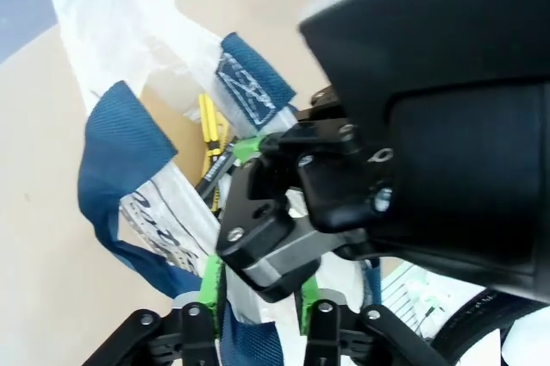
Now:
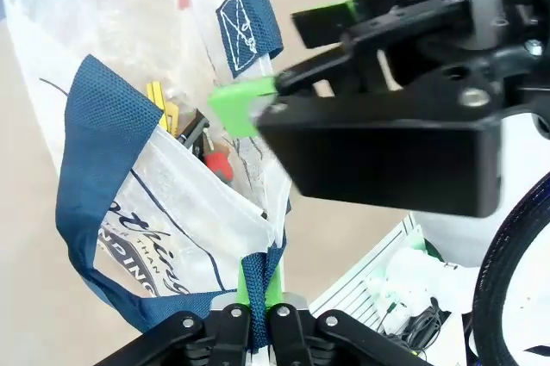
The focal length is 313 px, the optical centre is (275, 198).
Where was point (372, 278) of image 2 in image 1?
[413, 282]
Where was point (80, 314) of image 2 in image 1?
[127, 305]
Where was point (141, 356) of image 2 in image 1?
on the gripper
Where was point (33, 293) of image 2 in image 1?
[81, 284]
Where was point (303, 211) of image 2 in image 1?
hidden
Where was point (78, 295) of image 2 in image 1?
[126, 288]
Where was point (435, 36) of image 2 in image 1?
on the gripper
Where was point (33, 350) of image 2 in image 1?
[77, 337]
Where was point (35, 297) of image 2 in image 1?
[84, 288]
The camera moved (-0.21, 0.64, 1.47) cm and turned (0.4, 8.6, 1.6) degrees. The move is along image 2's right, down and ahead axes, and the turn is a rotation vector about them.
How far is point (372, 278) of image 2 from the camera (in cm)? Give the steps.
In image 1: (413, 282)
Lens distortion: too large to triangulate
Estimated depth ≈ 74.6 cm
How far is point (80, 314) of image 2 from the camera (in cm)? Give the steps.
In image 1: (127, 305)
Lens distortion: too large to triangulate
Estimated depth ≈ 33.0 cm
